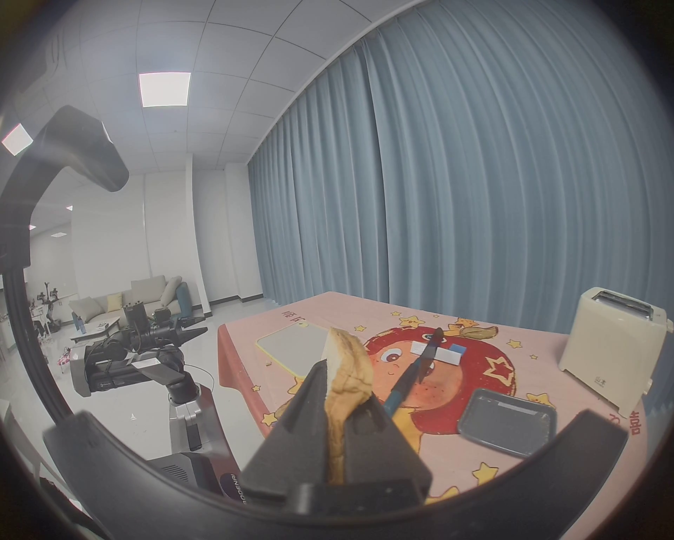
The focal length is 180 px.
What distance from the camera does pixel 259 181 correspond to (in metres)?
2.886

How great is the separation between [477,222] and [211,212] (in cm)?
418.0

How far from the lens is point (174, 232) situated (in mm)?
2683

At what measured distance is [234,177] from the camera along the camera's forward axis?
3.226 metres

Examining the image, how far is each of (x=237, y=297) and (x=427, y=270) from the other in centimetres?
373.3

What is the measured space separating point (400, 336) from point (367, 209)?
1027 millimetres

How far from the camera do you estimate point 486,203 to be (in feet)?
2.342

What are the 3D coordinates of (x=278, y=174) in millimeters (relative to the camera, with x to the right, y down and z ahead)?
(-808, -1333, 2291)

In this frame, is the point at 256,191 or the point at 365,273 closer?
the point at 365,273

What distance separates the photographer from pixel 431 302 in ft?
3.509

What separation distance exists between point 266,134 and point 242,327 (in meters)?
3.096

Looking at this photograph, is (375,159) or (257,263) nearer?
(375,159)

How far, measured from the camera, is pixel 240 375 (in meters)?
0.348

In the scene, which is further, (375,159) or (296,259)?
(296,259)

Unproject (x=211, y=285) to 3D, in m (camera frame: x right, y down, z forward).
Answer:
(-2.532, 0.300, 3.232)

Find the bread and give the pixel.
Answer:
(345, 380)

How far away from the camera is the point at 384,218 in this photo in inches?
46.76

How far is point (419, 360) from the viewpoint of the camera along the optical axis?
275 millimetres
